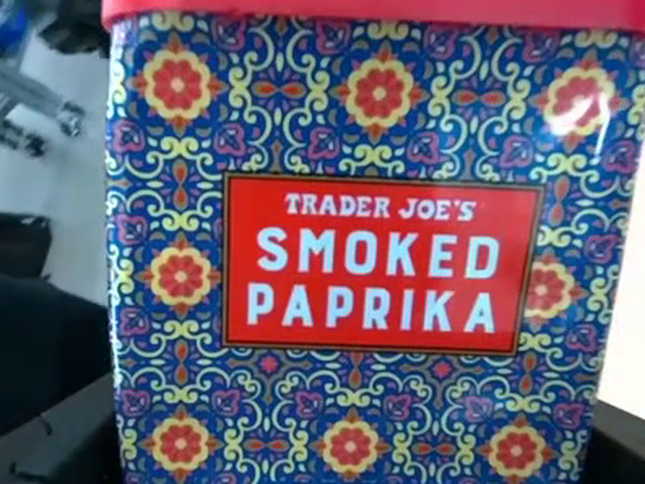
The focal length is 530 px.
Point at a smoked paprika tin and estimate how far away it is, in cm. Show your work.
Location: (376, 145)
Edge pixels: (111, 285), (616, 285)
Apparent span = 616 - 111 = 505 px
True span: about 6.1 cm
Depth = focal length * true span / apparent span = 530 * 6.1 / 505 = 6.4 cm
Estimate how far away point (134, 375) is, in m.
0.065
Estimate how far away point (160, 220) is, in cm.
6.1
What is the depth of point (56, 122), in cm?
340.6
